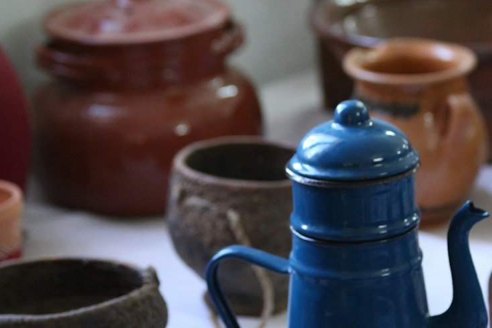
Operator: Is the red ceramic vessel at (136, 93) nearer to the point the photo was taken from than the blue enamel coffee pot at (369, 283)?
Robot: No
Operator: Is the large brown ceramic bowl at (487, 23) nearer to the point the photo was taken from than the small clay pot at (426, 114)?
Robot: No
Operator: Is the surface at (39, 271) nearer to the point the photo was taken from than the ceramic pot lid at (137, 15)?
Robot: Yes
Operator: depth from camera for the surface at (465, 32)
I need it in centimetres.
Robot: 204
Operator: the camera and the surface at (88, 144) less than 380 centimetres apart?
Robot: Yes
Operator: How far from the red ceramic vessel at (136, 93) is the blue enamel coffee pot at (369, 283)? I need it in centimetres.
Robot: 55
